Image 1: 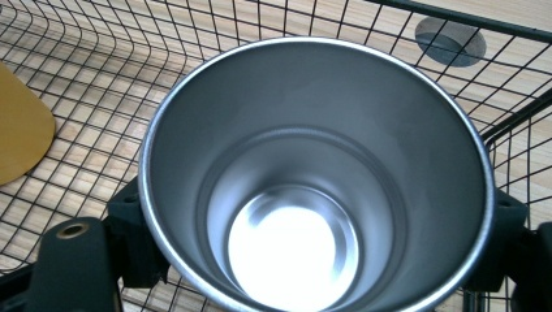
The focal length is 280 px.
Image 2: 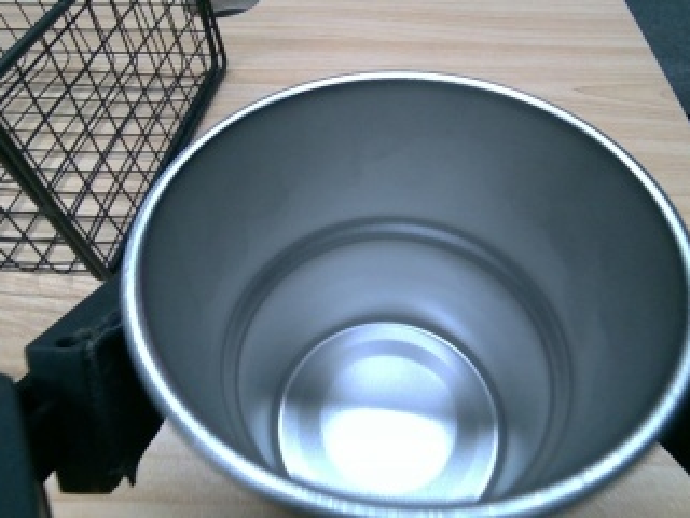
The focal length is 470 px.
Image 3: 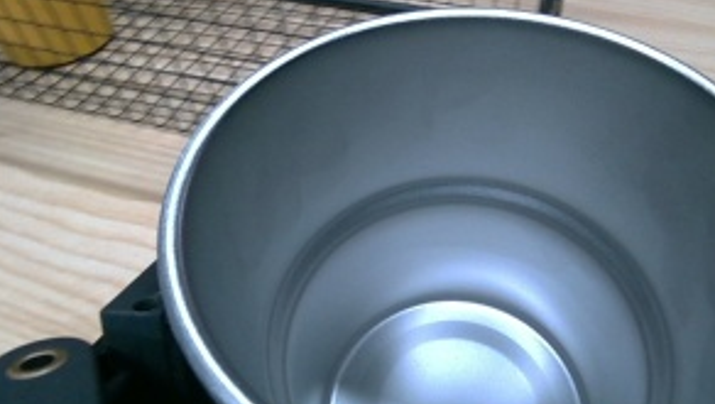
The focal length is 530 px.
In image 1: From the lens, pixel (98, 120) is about 6.7 inches away.
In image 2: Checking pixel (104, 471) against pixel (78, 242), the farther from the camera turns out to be pixel (78, 242).
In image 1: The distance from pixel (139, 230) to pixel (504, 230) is 3.4 inches.
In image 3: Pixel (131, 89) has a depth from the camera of 11.3 inches.
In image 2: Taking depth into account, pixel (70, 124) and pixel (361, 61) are 5.8 inches apart.
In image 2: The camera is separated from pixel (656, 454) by 4.9 inches.
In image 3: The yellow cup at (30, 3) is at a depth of 11.1 inches.
